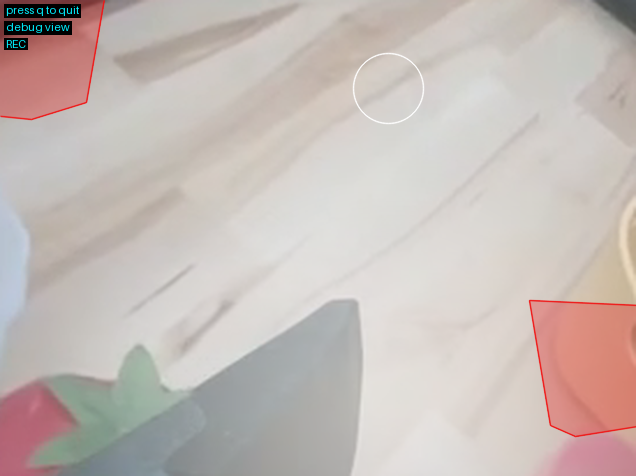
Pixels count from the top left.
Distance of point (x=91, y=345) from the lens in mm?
About 267 millimeters.
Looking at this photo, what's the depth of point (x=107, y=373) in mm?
About 263 millimeters.
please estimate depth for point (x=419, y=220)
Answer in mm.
About 334 millimeters.
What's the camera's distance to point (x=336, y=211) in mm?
About 325 millimeters.
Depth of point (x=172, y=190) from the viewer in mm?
About 310 millimeters.
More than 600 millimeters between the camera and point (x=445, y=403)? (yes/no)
No.
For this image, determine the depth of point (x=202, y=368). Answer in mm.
About 271 millimeters.
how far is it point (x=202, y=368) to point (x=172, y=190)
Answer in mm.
About 76 millimeters.
